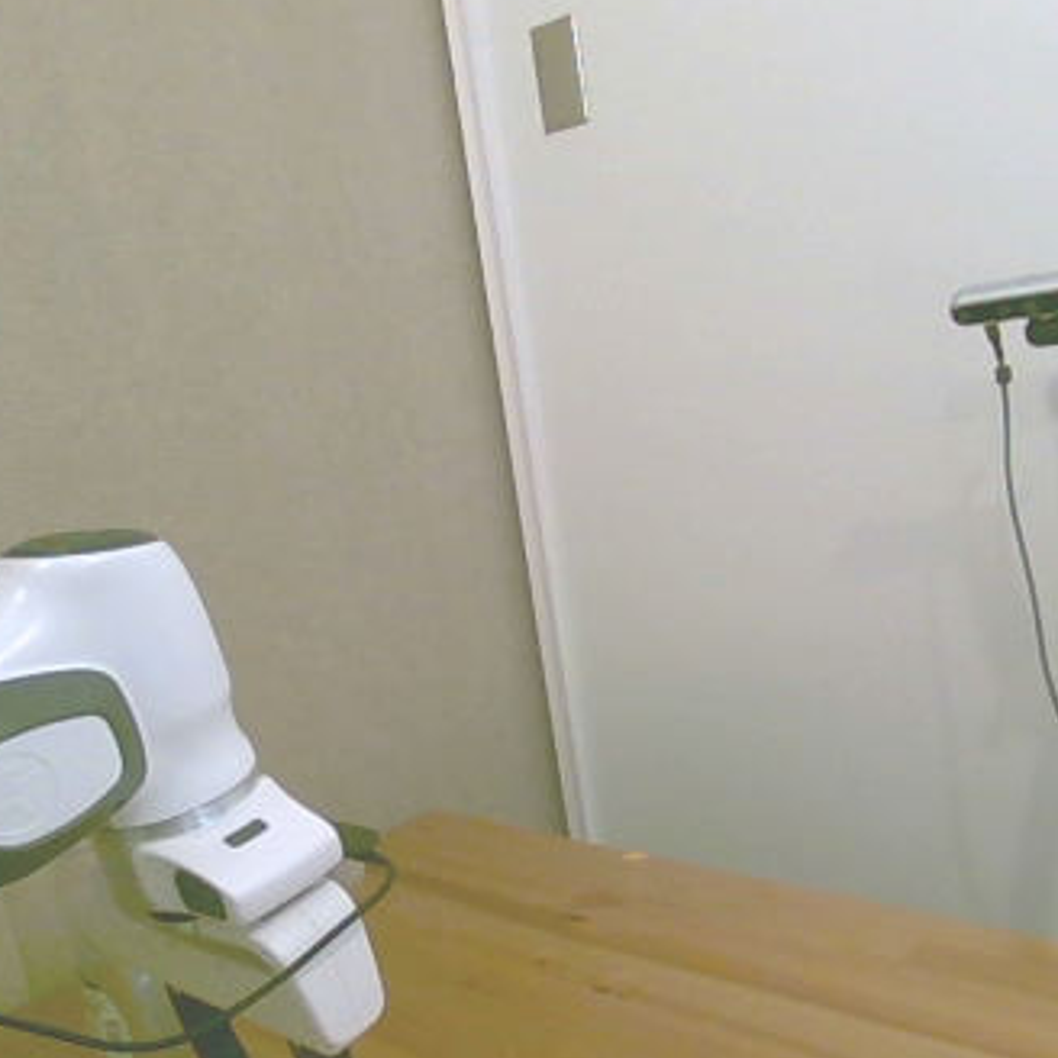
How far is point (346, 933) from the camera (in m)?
0.604
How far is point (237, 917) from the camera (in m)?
0.577
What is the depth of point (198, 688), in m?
0.592
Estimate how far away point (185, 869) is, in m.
0.588
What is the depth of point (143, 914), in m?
0.683
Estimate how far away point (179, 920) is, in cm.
62.7
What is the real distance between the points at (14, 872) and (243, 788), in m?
0.116
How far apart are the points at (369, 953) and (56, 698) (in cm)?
18.9
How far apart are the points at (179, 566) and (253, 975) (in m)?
0.203
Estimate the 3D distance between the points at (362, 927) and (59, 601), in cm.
20.5
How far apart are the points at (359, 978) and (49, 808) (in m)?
0.166
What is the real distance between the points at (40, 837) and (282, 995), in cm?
14.6
